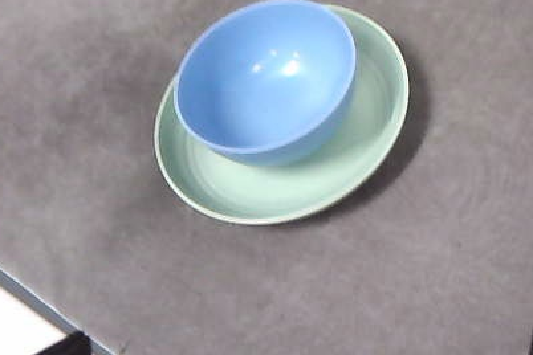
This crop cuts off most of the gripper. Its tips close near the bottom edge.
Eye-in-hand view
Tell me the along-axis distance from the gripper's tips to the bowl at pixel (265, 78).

37.9 centimeters

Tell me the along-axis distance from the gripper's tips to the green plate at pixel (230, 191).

32.0 centimeters

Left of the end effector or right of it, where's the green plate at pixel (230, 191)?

left

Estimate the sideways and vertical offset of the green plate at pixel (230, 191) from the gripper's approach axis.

left: 6.1 centimeters; down: 8.0 centimeters

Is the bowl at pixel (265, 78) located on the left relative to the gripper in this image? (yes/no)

yes

